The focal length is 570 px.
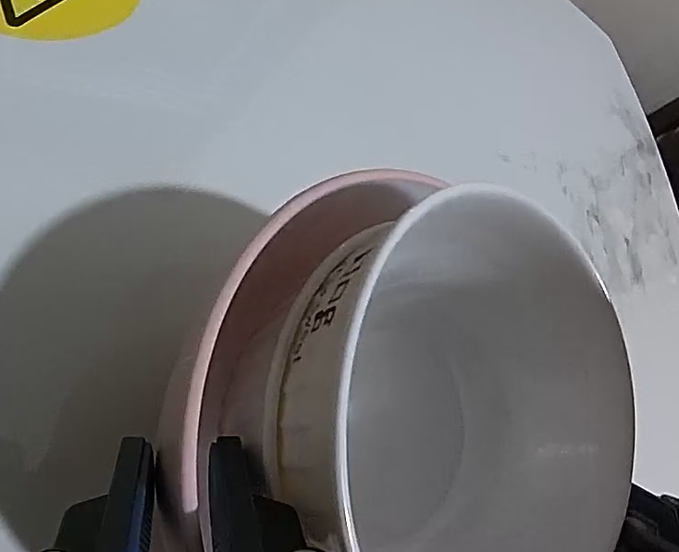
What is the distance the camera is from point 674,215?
0.59 m

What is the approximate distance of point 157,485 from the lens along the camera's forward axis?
110 mm

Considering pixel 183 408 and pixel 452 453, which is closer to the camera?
pixel 183 408

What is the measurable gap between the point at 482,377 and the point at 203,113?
0.15 meters

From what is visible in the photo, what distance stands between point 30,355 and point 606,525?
18.0 centimetres

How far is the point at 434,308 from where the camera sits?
0.557 ft

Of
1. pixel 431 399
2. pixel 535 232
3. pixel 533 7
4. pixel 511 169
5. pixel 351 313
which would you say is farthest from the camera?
pixel 533 7

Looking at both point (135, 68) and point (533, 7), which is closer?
point (135, 68)

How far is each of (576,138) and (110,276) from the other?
1.362 ft

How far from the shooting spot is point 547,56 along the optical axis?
49.1 centimetres

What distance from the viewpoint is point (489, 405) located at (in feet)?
0.58

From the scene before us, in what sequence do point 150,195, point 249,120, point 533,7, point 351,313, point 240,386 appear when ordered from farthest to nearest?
point 533,7 > point 249,120 > point 150,195 > point 240,386 > point 351,313

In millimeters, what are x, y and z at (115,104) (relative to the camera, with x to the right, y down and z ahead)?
(-82, -67, 199)

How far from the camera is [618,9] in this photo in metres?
1.44

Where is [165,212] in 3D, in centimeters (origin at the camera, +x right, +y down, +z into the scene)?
(-6.2, -2.3, 19.6)

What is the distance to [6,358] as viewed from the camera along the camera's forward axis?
147mm

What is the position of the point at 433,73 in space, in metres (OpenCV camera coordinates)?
(0.064, -0.125, 0.341)

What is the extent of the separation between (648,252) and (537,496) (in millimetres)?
410

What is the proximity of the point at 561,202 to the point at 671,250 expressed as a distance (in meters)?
0.25

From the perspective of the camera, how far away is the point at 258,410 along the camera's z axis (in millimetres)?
112

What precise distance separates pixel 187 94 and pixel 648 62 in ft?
6.57

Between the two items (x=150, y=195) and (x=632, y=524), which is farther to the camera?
(x=150, y=195)

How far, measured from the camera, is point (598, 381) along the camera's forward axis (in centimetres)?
16.0
